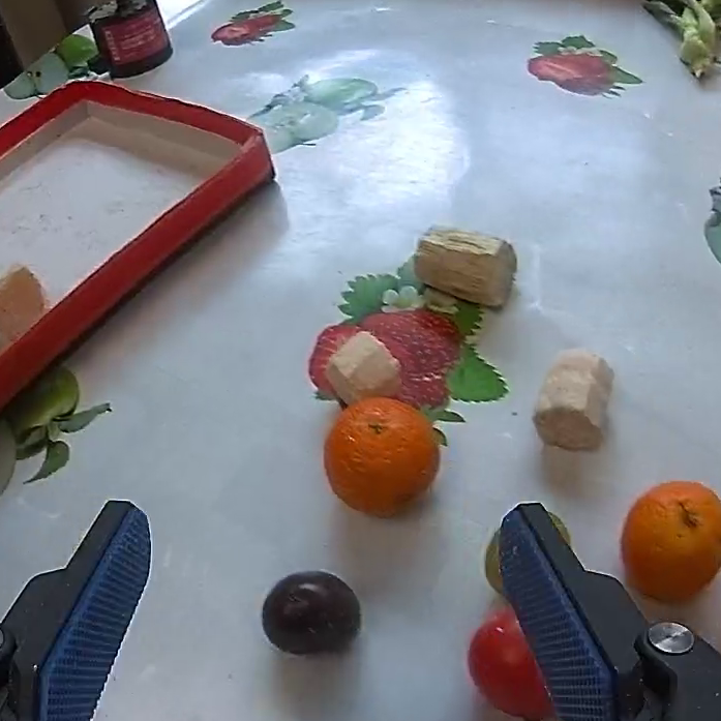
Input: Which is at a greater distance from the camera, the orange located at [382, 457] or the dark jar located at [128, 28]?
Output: the dark jar
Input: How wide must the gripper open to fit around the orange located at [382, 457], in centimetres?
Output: 3.4 cm
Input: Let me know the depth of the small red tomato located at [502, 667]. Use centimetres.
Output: 14.3 cm
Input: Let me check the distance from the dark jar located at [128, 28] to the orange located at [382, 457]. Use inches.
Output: 16.1 in
